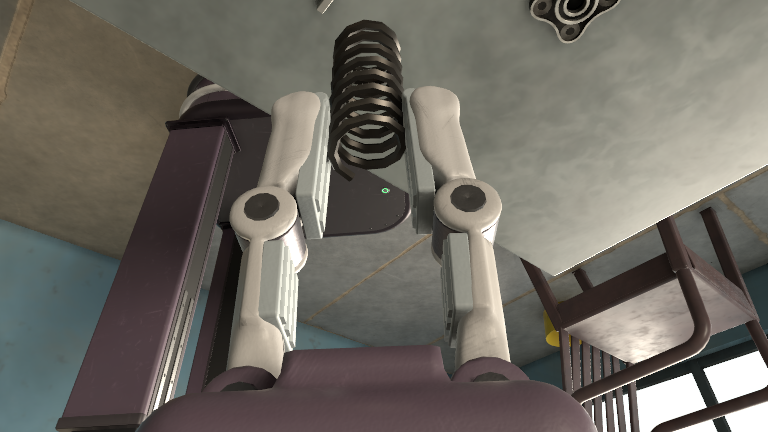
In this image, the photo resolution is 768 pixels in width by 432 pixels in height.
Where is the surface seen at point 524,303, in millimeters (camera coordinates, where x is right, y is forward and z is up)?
(638, 2282, -398)

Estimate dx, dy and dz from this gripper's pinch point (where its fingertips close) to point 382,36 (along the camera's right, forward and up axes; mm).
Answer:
(4, 15, 31)

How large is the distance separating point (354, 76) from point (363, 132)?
1.6 cm

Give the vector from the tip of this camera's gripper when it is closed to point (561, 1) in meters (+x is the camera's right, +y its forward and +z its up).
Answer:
(0.142, 0.271, 0.150)

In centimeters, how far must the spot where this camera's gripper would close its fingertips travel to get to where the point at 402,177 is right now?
42.5

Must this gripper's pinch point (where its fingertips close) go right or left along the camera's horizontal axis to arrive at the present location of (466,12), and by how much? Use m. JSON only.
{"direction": "right", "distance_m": 0.070}

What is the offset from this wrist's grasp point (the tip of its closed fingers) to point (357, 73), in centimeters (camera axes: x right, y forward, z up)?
(-0.2, 0.3, 1.8)

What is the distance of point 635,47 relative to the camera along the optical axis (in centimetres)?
42.9

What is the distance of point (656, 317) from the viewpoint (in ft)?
4.957

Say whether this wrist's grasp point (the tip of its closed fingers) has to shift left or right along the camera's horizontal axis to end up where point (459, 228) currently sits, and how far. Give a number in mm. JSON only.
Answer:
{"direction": "right", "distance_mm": 18}

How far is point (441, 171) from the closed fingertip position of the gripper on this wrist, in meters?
0.025

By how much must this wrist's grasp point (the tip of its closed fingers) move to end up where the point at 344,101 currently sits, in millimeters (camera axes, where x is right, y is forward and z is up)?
(-5, 1, 10)

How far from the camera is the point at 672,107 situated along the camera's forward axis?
479mm

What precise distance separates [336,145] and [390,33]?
0.148 feet

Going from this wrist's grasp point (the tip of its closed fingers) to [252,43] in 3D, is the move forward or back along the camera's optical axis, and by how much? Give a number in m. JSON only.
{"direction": "forward", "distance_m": 0.298}

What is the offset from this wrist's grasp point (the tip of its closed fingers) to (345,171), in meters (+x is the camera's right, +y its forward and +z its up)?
(-0.005, 0.001, -0.006)

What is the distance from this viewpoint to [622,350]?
5.516ft

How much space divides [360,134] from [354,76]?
0.054ft

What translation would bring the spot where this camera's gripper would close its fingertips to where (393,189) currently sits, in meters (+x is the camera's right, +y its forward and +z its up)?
(0.028, 1.169, 0.051)

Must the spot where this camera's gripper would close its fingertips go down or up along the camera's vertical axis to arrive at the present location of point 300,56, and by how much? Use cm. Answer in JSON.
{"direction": "up", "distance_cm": 11.9}
